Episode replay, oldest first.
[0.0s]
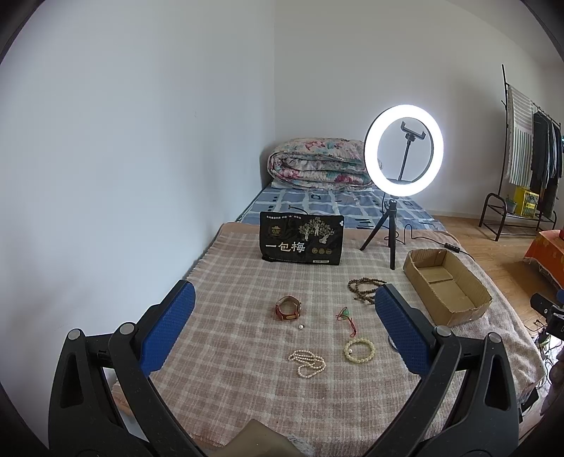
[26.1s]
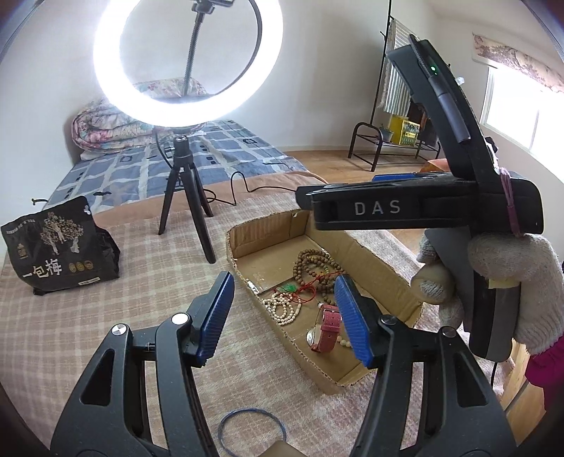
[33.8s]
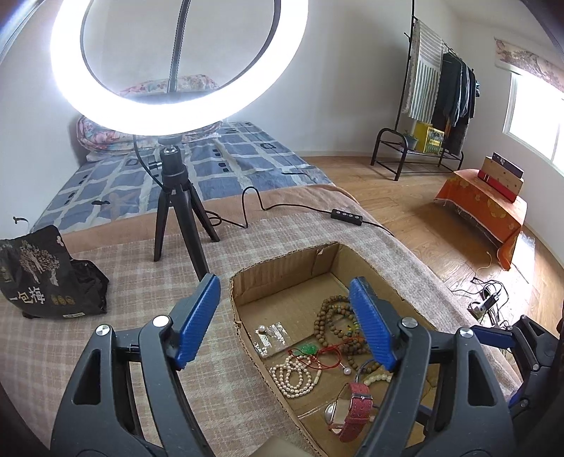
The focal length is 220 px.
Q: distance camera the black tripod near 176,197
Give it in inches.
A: 9.1
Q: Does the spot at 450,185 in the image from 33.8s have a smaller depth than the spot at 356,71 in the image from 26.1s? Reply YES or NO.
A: YES
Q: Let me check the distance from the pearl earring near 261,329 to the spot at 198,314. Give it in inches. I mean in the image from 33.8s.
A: 7.2
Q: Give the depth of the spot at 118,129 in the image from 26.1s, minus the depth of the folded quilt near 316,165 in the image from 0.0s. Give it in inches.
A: -24.1
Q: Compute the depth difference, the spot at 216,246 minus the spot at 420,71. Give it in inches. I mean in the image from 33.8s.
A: -33.1
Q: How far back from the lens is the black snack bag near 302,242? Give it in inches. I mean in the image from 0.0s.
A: 24.4
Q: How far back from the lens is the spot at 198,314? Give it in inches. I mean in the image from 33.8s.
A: 3.2
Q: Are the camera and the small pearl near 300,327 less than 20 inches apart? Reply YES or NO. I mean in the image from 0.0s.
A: YES
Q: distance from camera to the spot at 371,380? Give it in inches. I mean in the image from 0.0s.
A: 11.1
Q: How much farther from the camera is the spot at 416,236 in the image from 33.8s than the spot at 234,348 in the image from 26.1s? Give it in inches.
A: 30.5
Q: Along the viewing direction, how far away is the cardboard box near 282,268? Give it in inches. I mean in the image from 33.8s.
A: 10.8
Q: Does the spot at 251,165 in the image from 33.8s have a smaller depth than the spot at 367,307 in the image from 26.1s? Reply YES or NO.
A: NO
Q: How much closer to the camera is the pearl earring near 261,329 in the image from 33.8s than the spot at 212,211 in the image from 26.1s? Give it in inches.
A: 8.9
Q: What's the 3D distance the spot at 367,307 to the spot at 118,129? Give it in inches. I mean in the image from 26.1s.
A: 45.5
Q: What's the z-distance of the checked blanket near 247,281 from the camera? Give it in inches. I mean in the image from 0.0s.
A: 21.8
